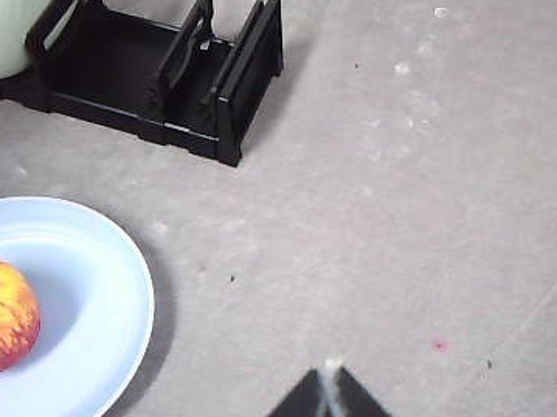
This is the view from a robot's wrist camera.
Tell me the distance from the viewpoint to the blue plate located at (86, 317). I need it in centimeters. Just the number. 50.9
What's the distance from my viewpoint to the spot at pixel (331, 25) in centimeters? Just the number. 67.1
Give me the range from the camera to the spot at pixel (325, 413). I need it in centimeters. Just the number. 10.7
What's the distance to the spot at pixel (543, 216) from the camera position in centimeters? Just the number. 55.1
Which one is more in the foreground, the spot at pixel (359, 6) or the spot at pixel (450, 389)? spot at pixel (450, 389)
How far is the spot at pixel (101, 51) from where the picture was taken in centimeters? Just the number. 63.4
the depth at the spot at pixel (67, 231) in centimeters? Just the number. 54.4
